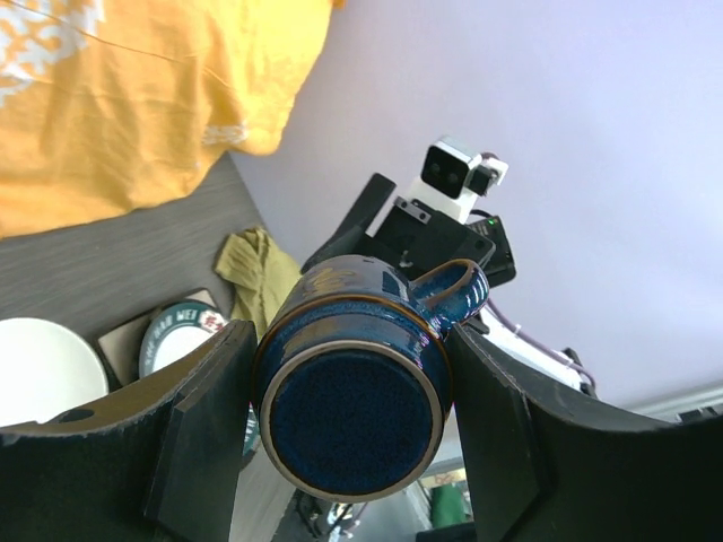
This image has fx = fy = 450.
Q: From this photo, how wide is the mug in millimetres? Return JSON.
A: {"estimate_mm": 56}
